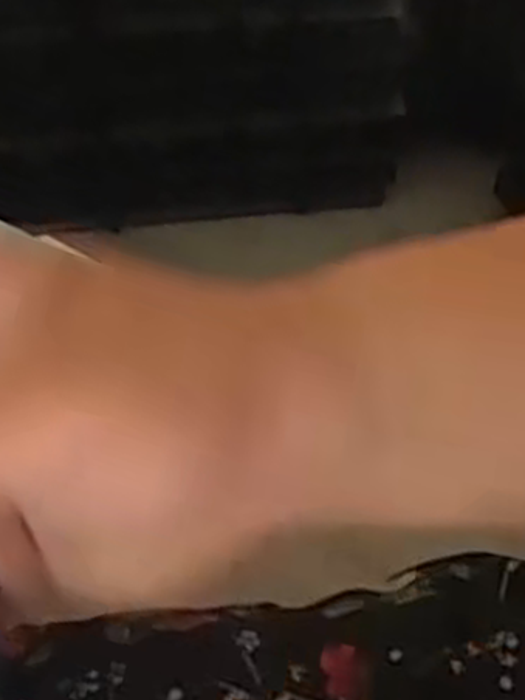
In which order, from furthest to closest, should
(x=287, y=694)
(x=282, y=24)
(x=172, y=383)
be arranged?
(x=282, y=24)
(x=287, y=694)
(x=172, y=383)

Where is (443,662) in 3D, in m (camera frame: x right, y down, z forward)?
(0.063, 0.109, 0.421)

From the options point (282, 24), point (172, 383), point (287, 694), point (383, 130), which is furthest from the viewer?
point (383, 130)

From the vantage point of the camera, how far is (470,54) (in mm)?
1113

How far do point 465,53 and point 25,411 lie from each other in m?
0.972

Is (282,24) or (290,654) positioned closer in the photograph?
(290,654)

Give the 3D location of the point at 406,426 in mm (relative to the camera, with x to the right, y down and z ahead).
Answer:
(33, 17, 269)

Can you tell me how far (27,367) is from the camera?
8.66 inches

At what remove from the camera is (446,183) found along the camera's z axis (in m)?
1.204

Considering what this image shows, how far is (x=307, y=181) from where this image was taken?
1.187 meters

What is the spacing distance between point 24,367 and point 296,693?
23.2 centimetres

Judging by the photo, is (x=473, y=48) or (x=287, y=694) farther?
(x=473, y=48)

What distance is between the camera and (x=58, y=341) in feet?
0.730

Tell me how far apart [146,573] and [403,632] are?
0.192m

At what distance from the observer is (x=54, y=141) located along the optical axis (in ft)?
3.652

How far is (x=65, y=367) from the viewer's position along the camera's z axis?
0.221 metres

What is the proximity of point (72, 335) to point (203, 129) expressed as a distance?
0.919 m

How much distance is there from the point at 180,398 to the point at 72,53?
86.3cm

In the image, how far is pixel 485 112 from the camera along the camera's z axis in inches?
45.42

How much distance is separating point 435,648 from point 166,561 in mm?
194

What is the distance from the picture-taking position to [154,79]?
106.0 cm

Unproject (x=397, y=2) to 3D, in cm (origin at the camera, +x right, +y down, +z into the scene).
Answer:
(12.5, -32.3, 106.0)

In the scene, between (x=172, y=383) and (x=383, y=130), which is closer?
(x=172, y=383)
